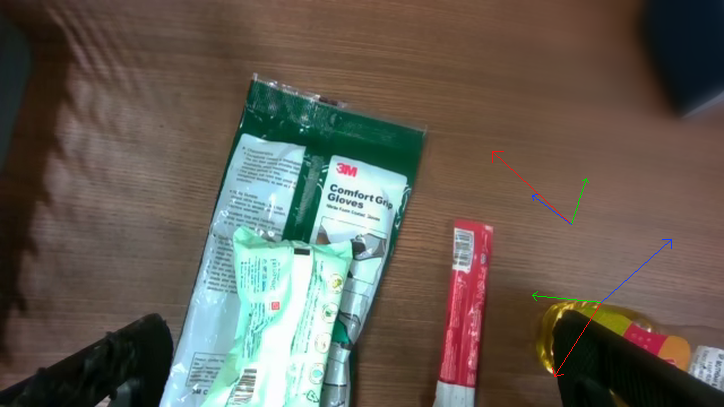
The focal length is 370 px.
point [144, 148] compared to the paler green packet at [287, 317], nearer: the paler green packet at [287, 317]
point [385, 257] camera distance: 27 cm
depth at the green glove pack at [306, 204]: 27 cm
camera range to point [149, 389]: 8 cm
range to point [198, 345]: 24 cm
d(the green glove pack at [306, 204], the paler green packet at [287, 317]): 8 cm
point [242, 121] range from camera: 28 cm
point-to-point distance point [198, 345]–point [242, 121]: 16 cm
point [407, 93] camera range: 30 cm
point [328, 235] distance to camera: 27 cm
